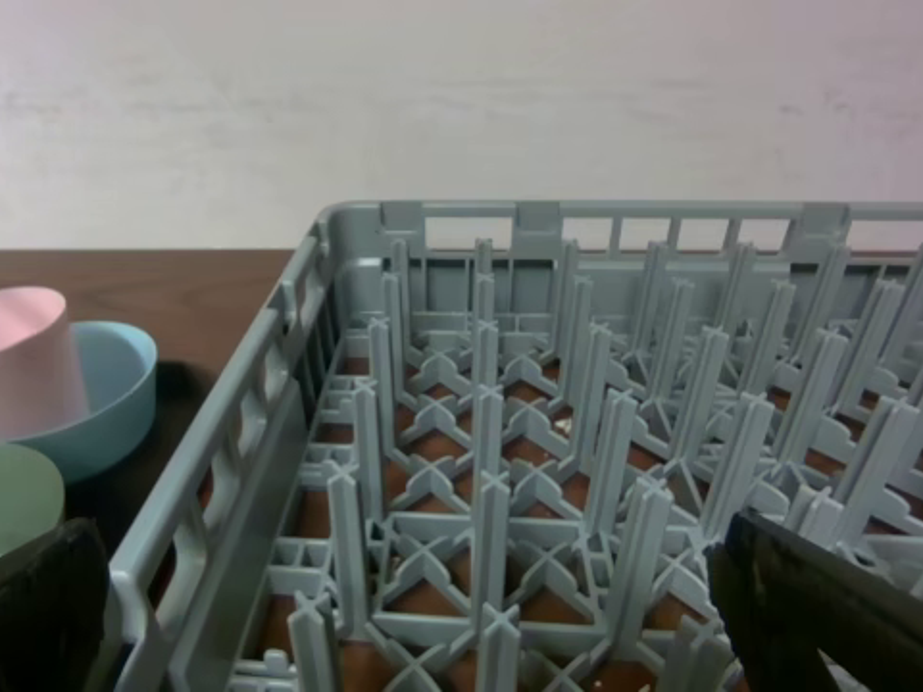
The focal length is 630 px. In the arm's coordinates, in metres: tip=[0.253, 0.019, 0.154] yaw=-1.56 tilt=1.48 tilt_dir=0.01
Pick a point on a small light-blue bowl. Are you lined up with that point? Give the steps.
Small light-blue bowl: pixel (91, 443)
Spot straight below the gripper: below the picture
Error right in the picture ≈ -0.175 m
Error up in the picture ≈ 0.200 m
Picture right, in the arm's axes = (cos(yaw), sin(yaw)) = (cos(-1.56), sin(-1.56)) = (0.011, -1.000)
Picture up, in the arm's axes = (-sin(yaw), cos(yaw)) = (1.000, 0.011)
Move = error right · picture right + error up · picture up = -0.175 · (0.011, -1.000) + 0.200 · (1.000, 0.011) = (0.198, 0.177) m
New position = tip + move = (0.253, 0.019) + (0.198, 0.177) = (0.451, 0.196) m
Length of the move = √(0.198² + 0.177²) = 0.266 m
Lined up (within 0.02 m)? 0.266 ≥ 0.02, so no
